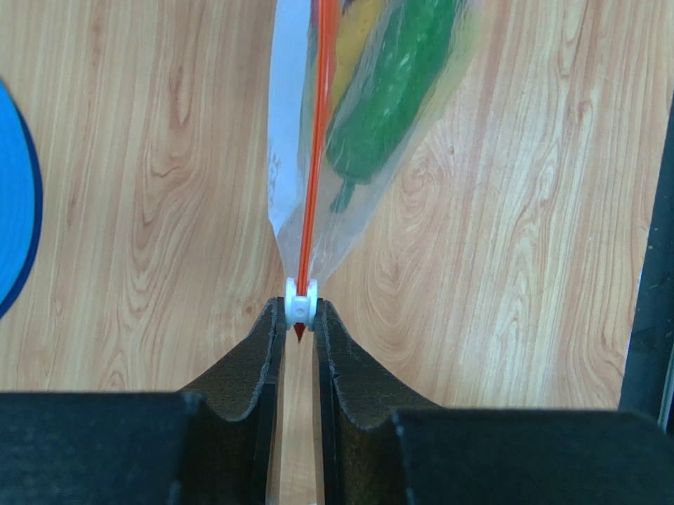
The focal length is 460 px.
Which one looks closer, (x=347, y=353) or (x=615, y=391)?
(x=347, y=353)

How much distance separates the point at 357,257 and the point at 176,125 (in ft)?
0.586

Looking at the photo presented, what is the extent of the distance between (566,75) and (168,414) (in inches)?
15.05

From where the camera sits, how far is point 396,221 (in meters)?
0.348

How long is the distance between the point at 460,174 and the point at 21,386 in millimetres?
399

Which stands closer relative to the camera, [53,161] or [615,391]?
[615,391]

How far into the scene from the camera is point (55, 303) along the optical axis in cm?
36.4

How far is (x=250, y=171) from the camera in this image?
1.160 ft

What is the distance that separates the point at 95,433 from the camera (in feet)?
0.100

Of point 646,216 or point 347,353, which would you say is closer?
point 347,353

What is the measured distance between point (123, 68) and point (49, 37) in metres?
0.073

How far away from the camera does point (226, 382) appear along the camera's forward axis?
0.268 feet

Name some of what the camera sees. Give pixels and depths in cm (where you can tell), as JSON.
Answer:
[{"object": "green chili", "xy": [392, 84]}, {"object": "zip-top bag", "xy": [289, 158]}, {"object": "white slider", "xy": [300, 303], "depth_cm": 13.0}]

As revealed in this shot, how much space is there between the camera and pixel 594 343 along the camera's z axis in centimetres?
34.0

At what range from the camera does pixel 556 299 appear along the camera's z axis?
0.342m

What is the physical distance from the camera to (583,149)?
0.340 meters

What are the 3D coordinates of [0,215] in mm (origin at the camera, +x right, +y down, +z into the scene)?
(-273, -30, 347)

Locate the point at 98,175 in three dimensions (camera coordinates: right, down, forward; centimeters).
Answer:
(-19.6, -6.3, 36.1)
